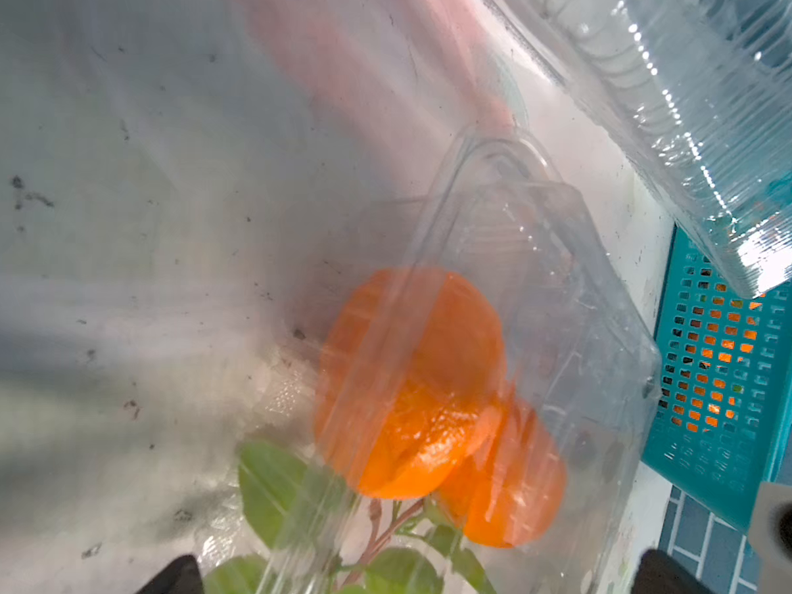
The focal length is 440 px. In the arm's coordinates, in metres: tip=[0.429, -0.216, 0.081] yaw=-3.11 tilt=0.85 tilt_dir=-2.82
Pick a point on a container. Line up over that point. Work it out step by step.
Container: pixel (737, 343)
Spot straight below the gripper: (271, 444)
Offset right in the picture ≈ 0.373 m
Offset up in the picture ≈ -0.049 m (measured in the arm's xy plane; from this camera angle, the point appears above the landing spot)
Picture right, in the arm's axes = (cos(yaw), sin(yaw)) = (cos(-3.11), sin(-3.11)) = (-1.000, -0.032)
Picture up, in the arm's axes = (-sin(yaw), cos(yaw)) = (0.032, -1.000)
Move = offset right · picture right + offset up · picture up = 0.373 · (-1.000, -0.032) + (-0.049) · (0.032, -1.000) = (-0.375, 0.037) m
Target = tip + move = (0.429, -0.216) + (-0.375, 0.037) = (0.054, -0.179) m
Length of the move = √((-0.375)² + 0.037²) = 0.377 m
Lined up before moving (within 0.02 m)? 0.377 ≥ 0.02, so no
